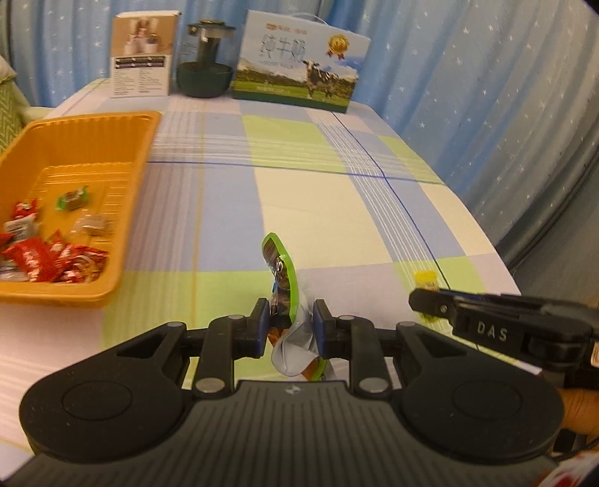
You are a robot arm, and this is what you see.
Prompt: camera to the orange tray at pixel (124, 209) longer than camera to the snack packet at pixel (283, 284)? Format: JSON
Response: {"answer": true}

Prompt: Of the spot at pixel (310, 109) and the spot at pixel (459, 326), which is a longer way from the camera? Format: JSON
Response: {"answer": "spot at pixel (310, 109)"}

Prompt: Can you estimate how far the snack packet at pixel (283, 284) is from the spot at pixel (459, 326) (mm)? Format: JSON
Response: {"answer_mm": 108}

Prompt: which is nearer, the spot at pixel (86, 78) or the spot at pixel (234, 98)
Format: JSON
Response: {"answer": "spot at pixel (234, 98)"}

